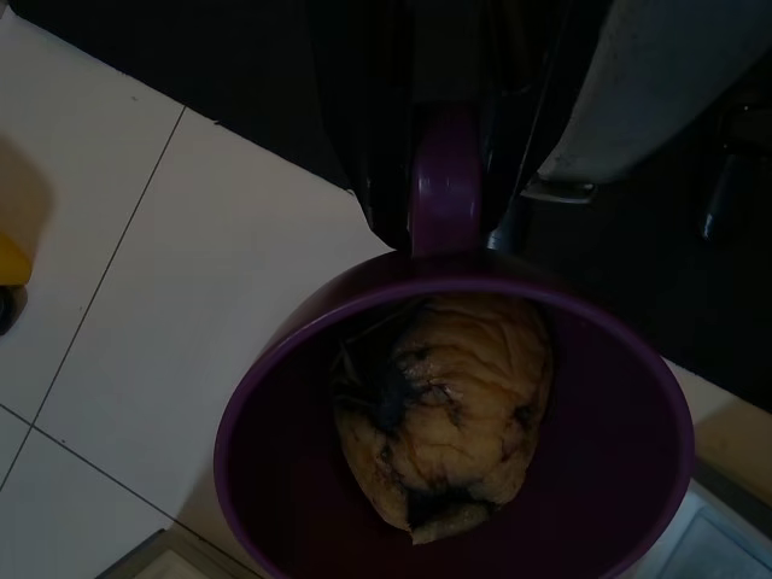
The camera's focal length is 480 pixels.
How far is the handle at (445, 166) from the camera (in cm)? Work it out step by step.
True span ≈ 2.4 cm
Edge pixels: (444, 254), (447, 106)
Apparent span = √((447 − 444)² + (254 − 106)²) = 148 px
Depth = focal length × true span ÷ apparent span = 480 × 2.4 ÷ 148 = 7.8 cm
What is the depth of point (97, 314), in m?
0.750
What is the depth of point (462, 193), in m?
0.078
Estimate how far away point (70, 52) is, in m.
0.737
